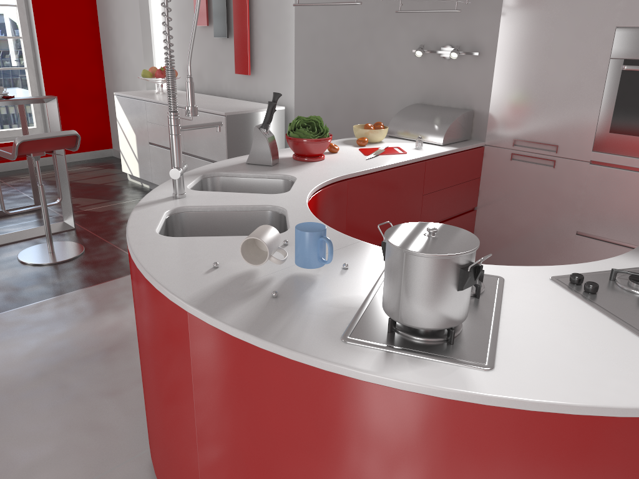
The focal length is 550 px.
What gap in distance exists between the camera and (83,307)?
309 centimetres

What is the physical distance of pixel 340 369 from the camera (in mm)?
1040

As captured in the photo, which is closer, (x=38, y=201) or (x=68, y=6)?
(x=38, y=201)

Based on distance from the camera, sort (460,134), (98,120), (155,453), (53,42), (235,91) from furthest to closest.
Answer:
(98,120) → (53,42) → (235,91) → (460,134) → (155,453)

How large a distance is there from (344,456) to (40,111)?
20.4ft

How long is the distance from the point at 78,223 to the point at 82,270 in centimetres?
99

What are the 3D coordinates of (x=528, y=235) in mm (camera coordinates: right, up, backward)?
(1209, 23, -3195)

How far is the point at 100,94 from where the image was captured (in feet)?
21.2

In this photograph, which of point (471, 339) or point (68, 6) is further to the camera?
point (68, 6)

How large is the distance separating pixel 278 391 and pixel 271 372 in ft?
0.14

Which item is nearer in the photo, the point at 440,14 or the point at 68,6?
the point at 440,14

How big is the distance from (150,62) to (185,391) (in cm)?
516

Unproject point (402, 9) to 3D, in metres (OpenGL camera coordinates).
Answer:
(0.51, 1.43, -3.43)

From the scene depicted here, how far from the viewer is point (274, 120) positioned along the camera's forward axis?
15.0ft

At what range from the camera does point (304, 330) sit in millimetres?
1155

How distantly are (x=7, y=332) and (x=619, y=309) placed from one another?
2774 mm

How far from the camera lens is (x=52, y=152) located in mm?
3825

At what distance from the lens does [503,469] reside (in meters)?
1.01

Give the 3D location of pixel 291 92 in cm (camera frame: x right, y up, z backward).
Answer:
(-23, 122, -460)

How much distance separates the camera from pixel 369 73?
3.73m

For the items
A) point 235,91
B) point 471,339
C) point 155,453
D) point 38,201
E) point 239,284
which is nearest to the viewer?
point 471,339

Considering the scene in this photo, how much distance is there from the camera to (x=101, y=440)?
2.10 metres

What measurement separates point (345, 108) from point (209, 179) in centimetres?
180
